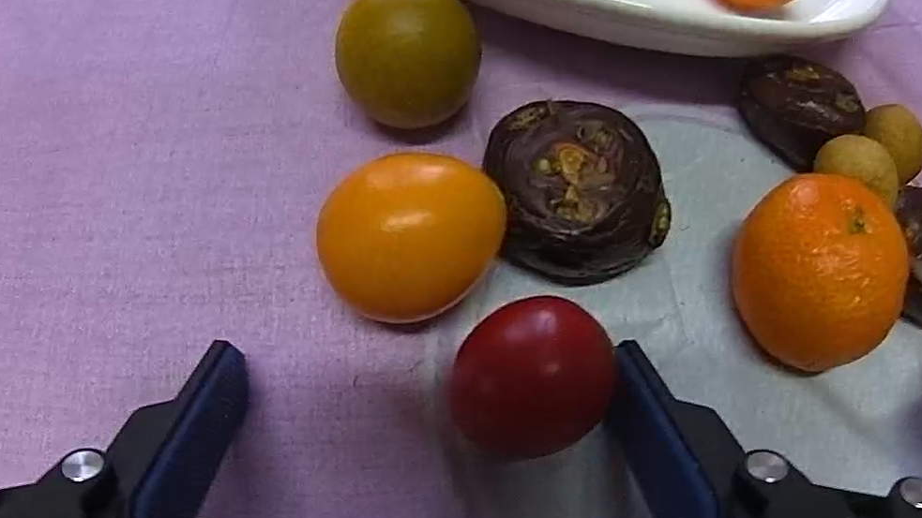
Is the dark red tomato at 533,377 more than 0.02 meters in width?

yes

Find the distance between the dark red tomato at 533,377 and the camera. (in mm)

94 millimeters

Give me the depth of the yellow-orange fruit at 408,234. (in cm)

10.6 centimeters

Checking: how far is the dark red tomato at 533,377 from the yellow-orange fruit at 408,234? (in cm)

3.4 centimeters

